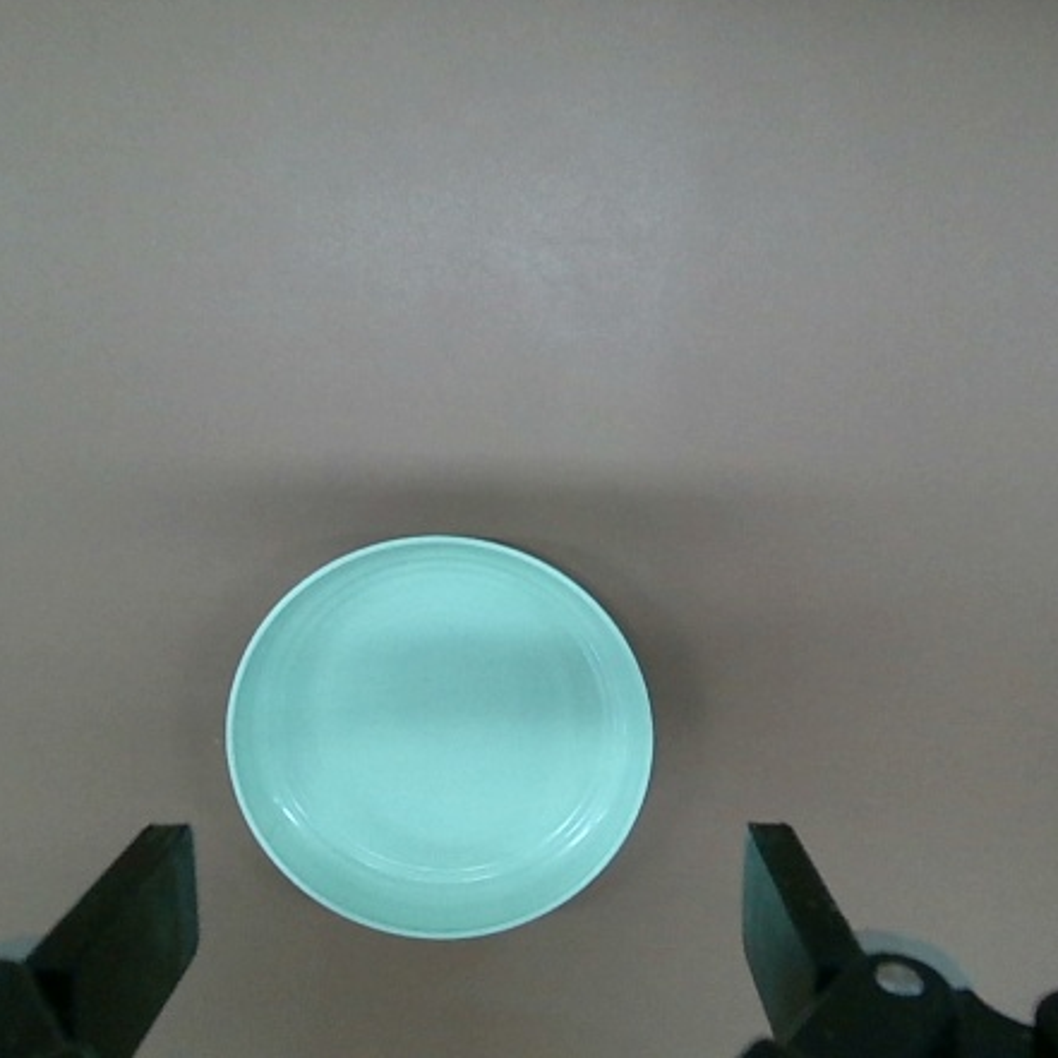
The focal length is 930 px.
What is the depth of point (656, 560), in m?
0.446
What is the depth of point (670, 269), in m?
0.426
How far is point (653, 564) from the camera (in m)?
0.446
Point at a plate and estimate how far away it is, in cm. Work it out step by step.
Pixel: (440, 720)
Endpoints: (226, 737), (651, 737)
Span in pixels = 651 - 226 = 425 px
Real span ≈ 19.8 cm
Depth = focal length × real span / span in pixels = 930 × 19.8 / 425 = 43.3 cm
